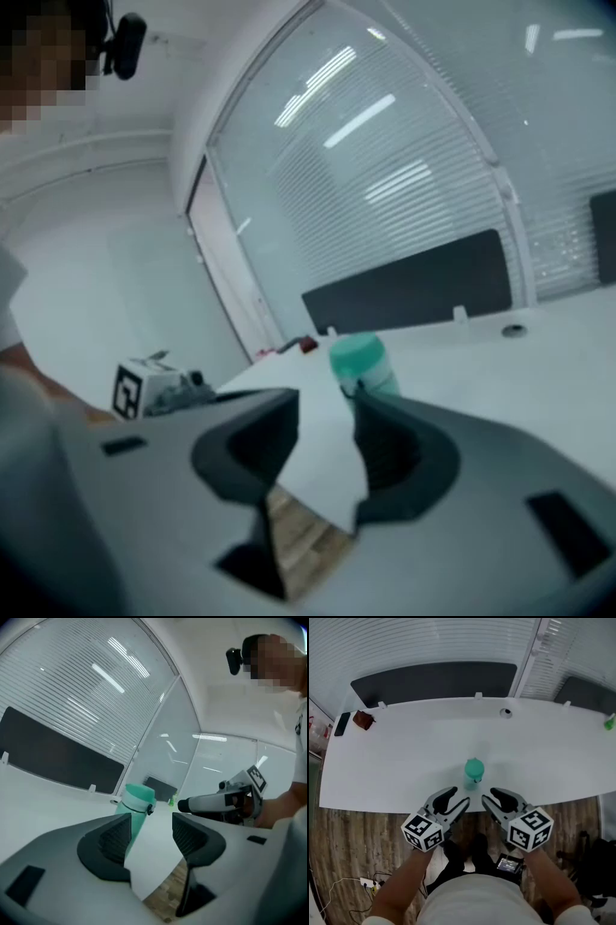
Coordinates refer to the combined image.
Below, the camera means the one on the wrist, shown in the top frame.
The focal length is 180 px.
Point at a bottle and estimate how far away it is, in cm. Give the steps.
Position in the image: (362, 365)
Edges: (332, 372), (388, 361)
Apparent span = sqrt((388 - 332)^2 + (372 - 361)^2) = 57 px
Actual span ≈ 5.3 cm
Depth = focal length * actual span / apparent span = 180 * 5.3 / 57 = 16.7 cm
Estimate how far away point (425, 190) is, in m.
0.448
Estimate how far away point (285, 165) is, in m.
0.704
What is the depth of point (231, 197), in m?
1.028
